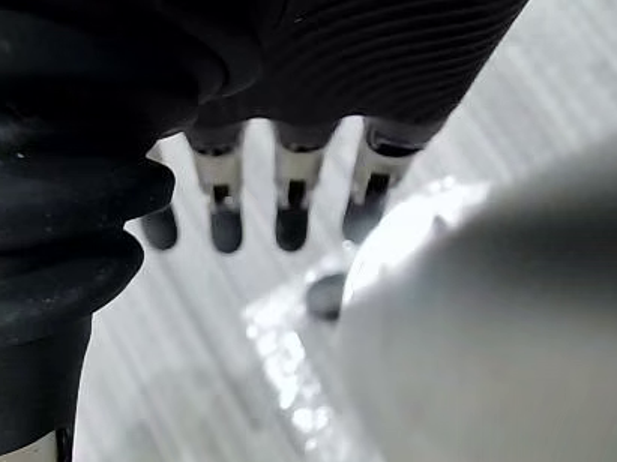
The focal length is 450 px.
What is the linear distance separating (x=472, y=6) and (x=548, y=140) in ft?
1.88

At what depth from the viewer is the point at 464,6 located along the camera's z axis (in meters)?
0.08

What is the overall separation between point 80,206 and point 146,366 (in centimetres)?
56.5

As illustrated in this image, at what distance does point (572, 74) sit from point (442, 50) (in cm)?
63.1

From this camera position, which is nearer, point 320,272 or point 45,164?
point 45,164

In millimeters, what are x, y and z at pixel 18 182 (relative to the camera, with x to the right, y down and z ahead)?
(-32, -6, 48)

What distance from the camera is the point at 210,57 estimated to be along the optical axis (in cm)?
6.3

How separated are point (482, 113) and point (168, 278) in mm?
428

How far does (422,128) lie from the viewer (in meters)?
0.12

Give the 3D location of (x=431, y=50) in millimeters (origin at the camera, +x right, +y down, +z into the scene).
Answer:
(20, -30, 86)

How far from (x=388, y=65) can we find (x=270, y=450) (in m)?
0.55

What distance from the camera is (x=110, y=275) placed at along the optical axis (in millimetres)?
61

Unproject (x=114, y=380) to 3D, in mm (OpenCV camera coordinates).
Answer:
(-253, 196, 552)

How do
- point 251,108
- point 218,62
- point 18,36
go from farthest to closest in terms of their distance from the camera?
1. point 251,108
2. point 218,62
3. point 18,36

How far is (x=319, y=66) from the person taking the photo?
0.282 ft

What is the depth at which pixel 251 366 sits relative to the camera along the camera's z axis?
558 millimetres

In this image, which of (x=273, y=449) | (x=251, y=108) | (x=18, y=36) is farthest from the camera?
(x=273, y=449)

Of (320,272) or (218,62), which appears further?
(320,272)

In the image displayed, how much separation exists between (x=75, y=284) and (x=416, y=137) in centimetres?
9.2

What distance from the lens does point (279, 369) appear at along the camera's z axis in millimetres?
558

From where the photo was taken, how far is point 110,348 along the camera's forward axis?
1.830 feet

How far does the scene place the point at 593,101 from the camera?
0.62 meters

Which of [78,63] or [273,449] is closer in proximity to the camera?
[78,63]
